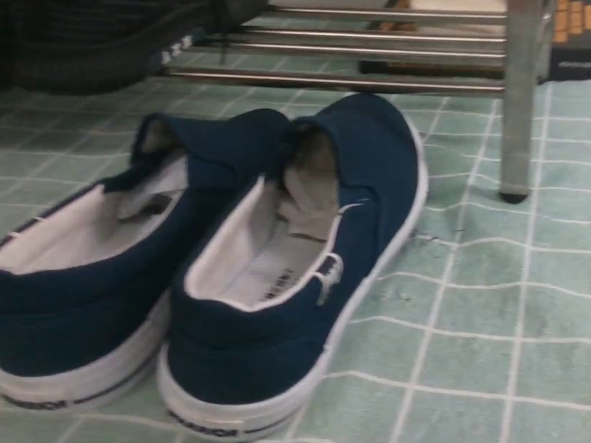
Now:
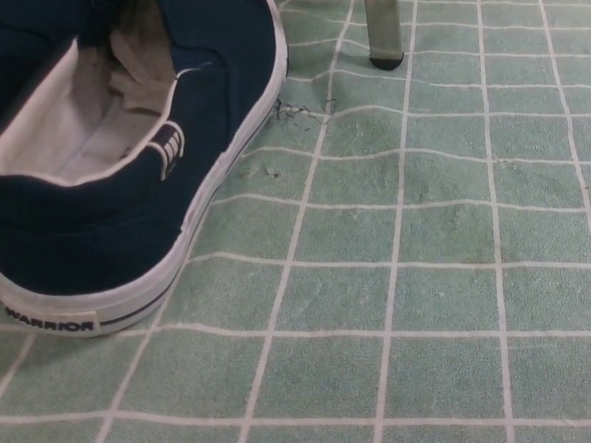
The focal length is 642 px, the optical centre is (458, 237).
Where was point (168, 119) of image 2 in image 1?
[331, 251]
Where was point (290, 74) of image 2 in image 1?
[427, 204]
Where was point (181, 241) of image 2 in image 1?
[324, 359]
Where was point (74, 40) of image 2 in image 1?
[261, 177]
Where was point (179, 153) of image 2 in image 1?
[337, 281]
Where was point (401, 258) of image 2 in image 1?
[516, 392]
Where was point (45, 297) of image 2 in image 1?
[204, 404]
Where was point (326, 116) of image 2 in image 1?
[454, 245]
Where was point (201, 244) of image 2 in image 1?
[337, 362]
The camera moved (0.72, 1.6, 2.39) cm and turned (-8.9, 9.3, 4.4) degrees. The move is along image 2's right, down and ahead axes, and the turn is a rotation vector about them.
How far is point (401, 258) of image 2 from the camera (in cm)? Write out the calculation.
Same point in image 1: (516, 392)
Lens distortion: small
Without the rotation = (516, 392) rotated by (8.9, -9.3, -4.4) degrees = (419, 288)
Shift in y = 288 - 258 = 30 px
Pixels from centre = 288 - 237 = 51 px
Depth = (focal length * move down - pixels from centre * move ahead) / shift = (642 * 1.6 - 51 * 2.39) / 30 = (1027.2 - 121.89) / 30 = 905.31 / 30 = 30.2 cm
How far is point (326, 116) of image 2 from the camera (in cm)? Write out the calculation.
Same point in image 1: (454, 245)
Lens distortion: small
Without the rotation = (454, 245) rotated by (8.9, -9.3, -4.4) degrees = (345, 148)
Shift in y = 148 - 116 = 32 px
Pixels from centre = 148 - 237 = -89 px
Depth = (focal length * move down - pixels from centre * move ahead) / shift = (642 * 1.6 - (-89) * 2.39) / 32 = (1027.2 - (-212.71)) / 32 = 1239.91 / 32 = 38.7 cm
